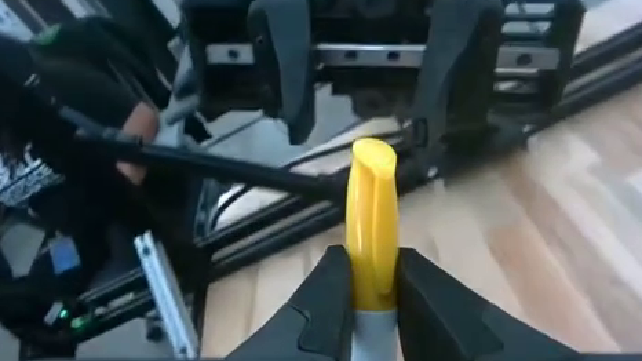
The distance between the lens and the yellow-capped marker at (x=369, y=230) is 0.095 meters.
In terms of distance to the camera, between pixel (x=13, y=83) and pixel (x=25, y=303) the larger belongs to pixel (x=25, y=303).
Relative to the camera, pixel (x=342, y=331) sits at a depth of 0.068 meters.
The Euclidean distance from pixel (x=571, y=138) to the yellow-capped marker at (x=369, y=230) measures 0.427 meters.
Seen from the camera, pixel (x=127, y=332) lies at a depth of 0.566 meters.
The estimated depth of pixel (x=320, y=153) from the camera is 0.625 meters.
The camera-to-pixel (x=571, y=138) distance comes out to 0.443 meters.
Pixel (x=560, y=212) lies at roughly 0.388 meters from the camera.
